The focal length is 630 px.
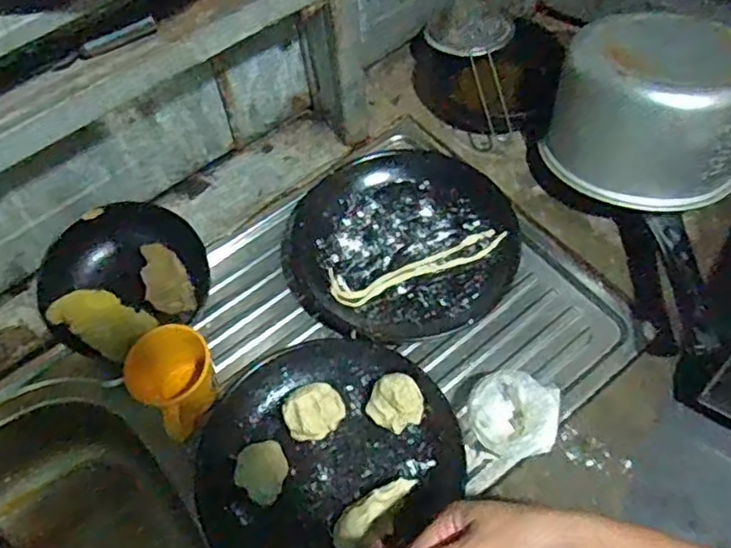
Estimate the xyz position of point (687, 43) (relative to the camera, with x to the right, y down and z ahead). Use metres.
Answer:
(0.432, -0.308, 0.848)

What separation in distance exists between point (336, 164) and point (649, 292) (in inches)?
16.12

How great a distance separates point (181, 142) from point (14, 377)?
330 millimetres

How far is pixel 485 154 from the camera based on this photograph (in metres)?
0.826

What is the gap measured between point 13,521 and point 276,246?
432mm

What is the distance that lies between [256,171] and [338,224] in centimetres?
13.9

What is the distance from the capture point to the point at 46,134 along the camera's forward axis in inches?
21.43

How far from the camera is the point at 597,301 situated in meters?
0.730

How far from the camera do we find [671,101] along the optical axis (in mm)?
637

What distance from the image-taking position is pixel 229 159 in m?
0.830

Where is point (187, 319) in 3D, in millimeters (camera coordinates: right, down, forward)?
(-201, 52, 718)

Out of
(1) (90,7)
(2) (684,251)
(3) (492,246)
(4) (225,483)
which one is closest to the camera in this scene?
(1) (90,7)

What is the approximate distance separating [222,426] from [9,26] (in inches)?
15.08

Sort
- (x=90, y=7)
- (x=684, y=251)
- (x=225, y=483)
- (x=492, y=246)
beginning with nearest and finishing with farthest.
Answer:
(x=90, y=7)
(x=225, y=483)
(x=684, y=251)
(x=492, y=246)

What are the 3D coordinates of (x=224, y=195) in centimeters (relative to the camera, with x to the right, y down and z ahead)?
(-17.9, -10.0, 81.1)

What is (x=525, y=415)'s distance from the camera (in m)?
0.629

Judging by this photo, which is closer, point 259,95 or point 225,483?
point 225,483

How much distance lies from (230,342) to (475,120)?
429 mm

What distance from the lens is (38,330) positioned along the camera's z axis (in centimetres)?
73.7

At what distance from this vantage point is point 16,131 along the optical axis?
0.537m

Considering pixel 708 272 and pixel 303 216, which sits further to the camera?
pixel 303 216

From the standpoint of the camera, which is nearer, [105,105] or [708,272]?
[105,105]

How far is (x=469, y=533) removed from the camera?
17.46 inches
